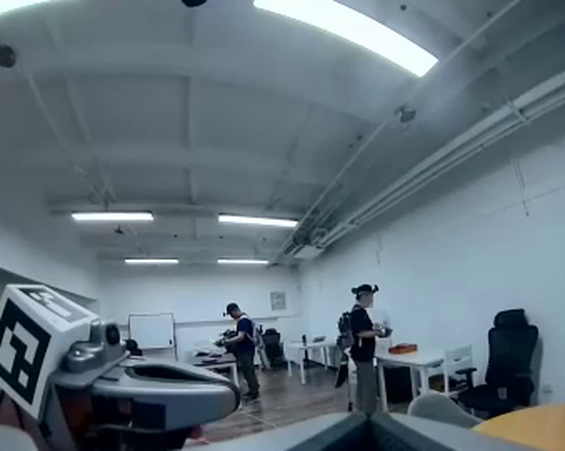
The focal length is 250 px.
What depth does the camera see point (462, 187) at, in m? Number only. 2.56
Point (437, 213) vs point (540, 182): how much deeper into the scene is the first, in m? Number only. 1.33
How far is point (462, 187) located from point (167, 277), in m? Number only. 7.11
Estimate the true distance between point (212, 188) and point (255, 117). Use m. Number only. 1.91
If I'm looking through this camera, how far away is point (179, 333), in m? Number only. 6.52
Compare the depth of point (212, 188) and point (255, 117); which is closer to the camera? point (255, 117)
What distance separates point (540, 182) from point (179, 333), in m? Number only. 7.91
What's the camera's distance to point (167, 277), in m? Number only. 6.95
